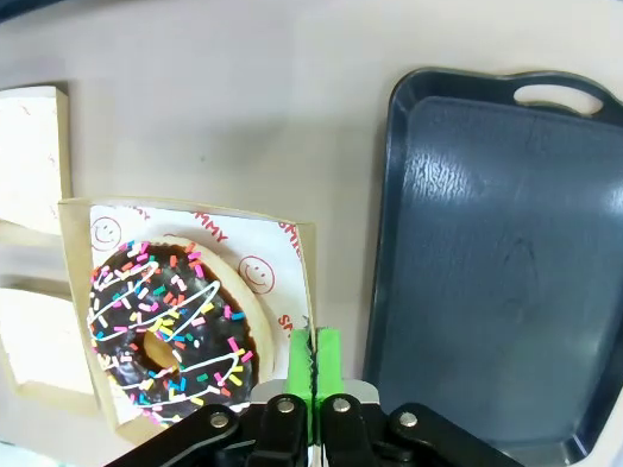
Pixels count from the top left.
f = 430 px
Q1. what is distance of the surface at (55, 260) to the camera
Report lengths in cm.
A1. 38.0 cm

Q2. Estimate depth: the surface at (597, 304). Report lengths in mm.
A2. 352 mm

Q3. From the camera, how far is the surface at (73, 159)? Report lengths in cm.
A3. 34.9 cm

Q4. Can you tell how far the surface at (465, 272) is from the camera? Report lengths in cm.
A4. 35.1 cm

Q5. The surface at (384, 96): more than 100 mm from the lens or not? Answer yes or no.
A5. Yes

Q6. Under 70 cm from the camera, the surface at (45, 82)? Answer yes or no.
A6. Yes

